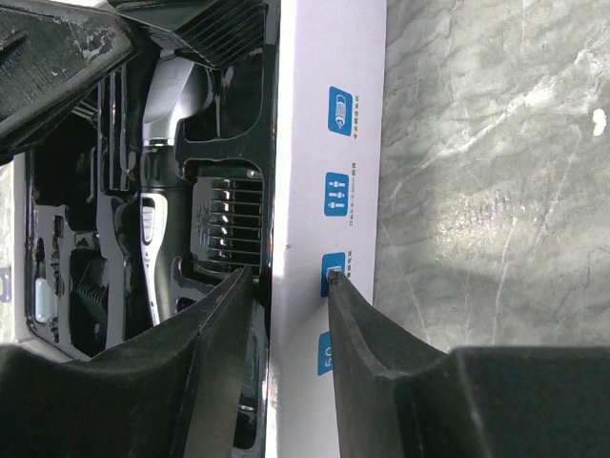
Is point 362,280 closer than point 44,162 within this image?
Yes

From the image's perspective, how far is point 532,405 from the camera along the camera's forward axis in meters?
0.030

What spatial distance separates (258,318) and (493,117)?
4.33 inches

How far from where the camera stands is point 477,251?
15.2 cm

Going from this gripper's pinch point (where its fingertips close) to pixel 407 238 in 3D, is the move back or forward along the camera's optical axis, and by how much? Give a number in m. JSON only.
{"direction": "forward", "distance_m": 0.021}

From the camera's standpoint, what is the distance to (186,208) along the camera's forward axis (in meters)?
0.193

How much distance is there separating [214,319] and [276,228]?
0.043 meters

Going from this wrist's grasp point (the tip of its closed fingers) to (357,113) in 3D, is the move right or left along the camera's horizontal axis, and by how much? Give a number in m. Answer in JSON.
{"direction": "right", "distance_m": 0.026}

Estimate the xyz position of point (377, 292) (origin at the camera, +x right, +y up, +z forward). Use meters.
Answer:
(0.031, -0.027, 0.179)

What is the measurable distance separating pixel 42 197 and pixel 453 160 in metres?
0.276

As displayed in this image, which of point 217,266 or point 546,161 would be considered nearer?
point 546,161

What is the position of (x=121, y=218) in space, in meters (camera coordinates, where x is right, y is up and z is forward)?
(-0.099, 0.005, 0.223)

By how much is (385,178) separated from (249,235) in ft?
0.205

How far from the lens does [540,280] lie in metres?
0.139

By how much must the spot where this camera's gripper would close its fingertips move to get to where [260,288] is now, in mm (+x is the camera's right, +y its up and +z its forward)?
(-10, -3, -6)

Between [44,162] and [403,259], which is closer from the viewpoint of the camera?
[403,259]

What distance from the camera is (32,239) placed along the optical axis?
0.296 m

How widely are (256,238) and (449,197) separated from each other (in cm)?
7.5

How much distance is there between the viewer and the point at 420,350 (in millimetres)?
77

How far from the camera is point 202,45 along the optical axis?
163mm

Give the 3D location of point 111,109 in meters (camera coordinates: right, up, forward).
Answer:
(-0.105, 0.065, 0.222)

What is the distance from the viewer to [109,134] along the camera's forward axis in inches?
8.80

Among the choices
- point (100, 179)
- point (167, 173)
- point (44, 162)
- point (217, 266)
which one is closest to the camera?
point (217, 266)

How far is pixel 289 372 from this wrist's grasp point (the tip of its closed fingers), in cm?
3.2

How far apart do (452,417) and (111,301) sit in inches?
8.94

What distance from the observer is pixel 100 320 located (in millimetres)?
243

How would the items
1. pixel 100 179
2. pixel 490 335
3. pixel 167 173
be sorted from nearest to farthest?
pixel 490 335
pixel 167 173
pixel 100 179
